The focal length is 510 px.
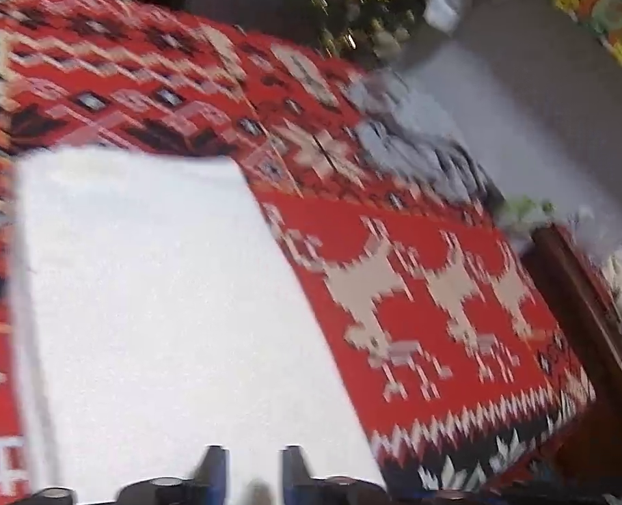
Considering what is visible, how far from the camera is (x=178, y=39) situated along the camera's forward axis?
498 mm

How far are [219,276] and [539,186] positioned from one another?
3.832ft

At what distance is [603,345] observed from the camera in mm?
695

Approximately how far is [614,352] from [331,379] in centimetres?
65.5

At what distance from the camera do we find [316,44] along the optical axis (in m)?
1.557

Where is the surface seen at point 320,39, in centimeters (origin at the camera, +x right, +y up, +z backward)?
(4.2, 69.3, -154.2)

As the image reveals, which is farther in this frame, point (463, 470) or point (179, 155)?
point (179, 155)

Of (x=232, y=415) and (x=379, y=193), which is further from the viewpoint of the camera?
(x=379, y=193)

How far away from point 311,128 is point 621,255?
66.3 cm

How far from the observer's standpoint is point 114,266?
20.0cm

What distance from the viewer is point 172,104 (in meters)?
0.399

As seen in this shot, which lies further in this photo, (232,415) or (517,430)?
(517,430)

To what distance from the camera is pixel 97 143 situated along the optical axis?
317 mm

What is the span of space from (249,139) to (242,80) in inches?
4.43

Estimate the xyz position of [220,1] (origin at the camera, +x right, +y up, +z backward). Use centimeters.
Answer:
(-27.6, 85.5, -154.2)

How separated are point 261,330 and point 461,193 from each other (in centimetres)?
40.7

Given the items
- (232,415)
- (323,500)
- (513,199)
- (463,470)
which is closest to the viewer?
(323,500)

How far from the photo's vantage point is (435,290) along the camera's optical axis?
42.1 cm

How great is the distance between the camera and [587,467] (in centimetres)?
69.5

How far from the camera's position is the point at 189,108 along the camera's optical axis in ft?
1.339

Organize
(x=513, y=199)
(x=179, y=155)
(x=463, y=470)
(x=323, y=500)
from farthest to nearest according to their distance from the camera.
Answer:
1. (x=513, y=199)
2. (x=179, y=155)
3. (x=463, y=470)
4. (x=323, y=500)

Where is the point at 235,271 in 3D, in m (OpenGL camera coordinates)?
(-0.035, -0.009, -0.238)

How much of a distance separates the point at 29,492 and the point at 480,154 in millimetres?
1377
